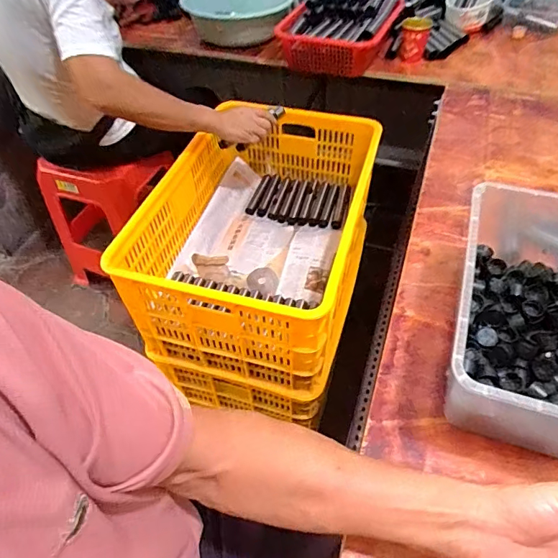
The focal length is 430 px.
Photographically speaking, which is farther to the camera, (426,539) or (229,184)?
(229,184)

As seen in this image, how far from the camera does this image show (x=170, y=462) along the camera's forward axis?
318 mm

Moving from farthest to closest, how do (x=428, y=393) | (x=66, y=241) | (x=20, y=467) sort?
(x=66, y=241), (x=428, y=393), (x=20, y=467)

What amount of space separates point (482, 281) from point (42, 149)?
3.628ft

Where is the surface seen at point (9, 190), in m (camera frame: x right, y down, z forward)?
(-0.934, -0.308, 1.479)

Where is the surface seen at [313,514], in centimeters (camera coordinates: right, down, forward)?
(2.9, 20.3, 36.8)

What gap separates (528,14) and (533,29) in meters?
0.04

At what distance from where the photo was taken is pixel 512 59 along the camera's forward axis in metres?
1.04

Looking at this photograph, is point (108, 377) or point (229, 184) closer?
point (108, 377)

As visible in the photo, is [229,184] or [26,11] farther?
[229,184]

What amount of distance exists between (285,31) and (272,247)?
1.723ft

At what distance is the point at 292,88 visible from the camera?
150.9 cm

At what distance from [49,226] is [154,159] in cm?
74.1

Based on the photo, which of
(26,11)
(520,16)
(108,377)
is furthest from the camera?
(520,16)

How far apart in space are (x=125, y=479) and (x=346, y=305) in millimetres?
763

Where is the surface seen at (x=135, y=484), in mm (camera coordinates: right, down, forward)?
(-102, 146, 302)

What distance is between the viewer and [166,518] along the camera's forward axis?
1.285 ft

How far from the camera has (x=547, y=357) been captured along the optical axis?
51.7cm

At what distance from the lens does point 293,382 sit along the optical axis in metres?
0.87

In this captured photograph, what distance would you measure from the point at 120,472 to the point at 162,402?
2.16 inches

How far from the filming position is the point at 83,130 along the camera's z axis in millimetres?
1015

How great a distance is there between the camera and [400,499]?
1.180 ft

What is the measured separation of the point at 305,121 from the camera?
105.3 cm
